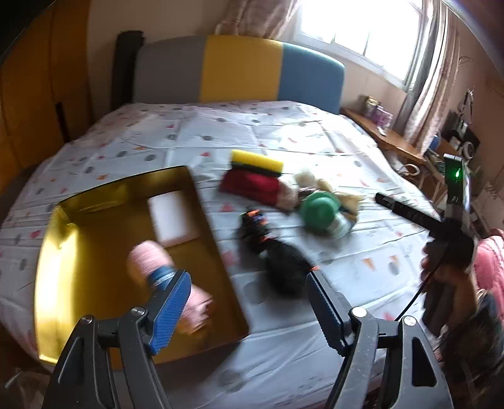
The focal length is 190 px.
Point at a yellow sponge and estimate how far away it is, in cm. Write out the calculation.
Pixel: (242, 158)
Opposite edges: (231, 156), (282, 167)
Apparent span = √((282 - 231)² + (167 - 156)²) = 52 px
Actual span ≈ 9.3 cm
Depth = focal length · actual span / apparent span = 190 · 9.3 / 52 = 34.0 cm
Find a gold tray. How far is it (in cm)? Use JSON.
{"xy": [93, 230], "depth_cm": 25.3}
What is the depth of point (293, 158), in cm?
47.9
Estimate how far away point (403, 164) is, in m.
0.940
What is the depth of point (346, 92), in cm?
103.1
